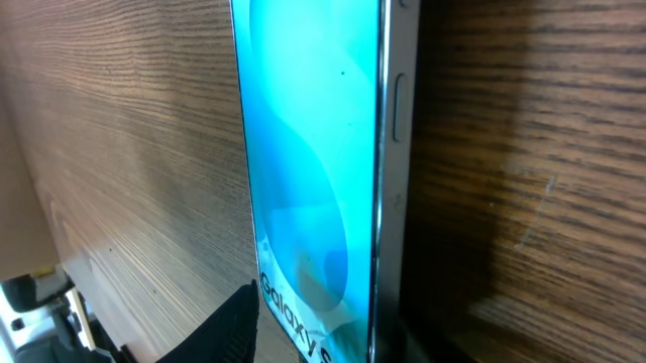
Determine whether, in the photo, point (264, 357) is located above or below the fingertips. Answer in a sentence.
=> Point (264, 357) appears below the fingertips in the photo.
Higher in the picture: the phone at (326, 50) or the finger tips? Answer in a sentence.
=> In the picture, the phone at (326, 50) appears higher than the finger tips.
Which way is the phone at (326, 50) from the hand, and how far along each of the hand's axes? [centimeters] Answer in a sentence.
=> To bring the fingertips to the phone at (326, 50), the gripper must move 0.2cm right, 6.7cm up and 0.1cm forward.
